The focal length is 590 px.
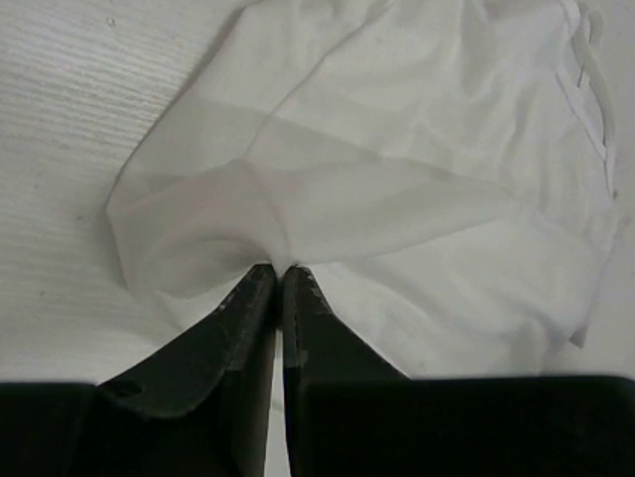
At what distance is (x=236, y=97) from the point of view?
232 mm

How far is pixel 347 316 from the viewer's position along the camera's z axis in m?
0.274

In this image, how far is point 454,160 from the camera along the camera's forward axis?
320mm

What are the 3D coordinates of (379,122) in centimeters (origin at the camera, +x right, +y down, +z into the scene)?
(2.9, -5.5, 28.1)

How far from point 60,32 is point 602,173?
0.384 metres

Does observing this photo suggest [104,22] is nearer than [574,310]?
Yes

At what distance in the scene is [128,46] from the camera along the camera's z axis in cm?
20.5

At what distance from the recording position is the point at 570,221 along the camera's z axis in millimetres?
409

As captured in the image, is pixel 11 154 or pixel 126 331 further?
pixel 126 331

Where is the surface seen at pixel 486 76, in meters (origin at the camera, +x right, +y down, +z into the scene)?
(0.095, -0.091, 0.331)

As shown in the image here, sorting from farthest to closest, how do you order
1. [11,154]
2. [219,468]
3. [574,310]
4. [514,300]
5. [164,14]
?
[574,310], [514,300], [164,14], [11,154], [219,468]

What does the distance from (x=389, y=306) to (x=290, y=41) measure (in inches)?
5.27

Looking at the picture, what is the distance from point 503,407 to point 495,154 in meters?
0.330

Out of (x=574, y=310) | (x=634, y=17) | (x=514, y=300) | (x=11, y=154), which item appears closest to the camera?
(x=11, y=154)

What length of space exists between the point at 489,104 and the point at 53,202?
0.242 m

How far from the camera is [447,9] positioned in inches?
11.85

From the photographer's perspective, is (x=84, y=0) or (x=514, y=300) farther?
(x=514, y=300)

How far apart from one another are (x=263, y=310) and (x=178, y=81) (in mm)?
132

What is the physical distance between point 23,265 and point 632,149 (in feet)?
1.467

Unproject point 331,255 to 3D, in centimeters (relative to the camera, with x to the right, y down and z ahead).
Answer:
(0.6, 0.8, 26.4)

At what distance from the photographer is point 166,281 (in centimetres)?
21.8

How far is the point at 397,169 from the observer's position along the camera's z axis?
0.291m

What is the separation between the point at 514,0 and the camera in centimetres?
34.7
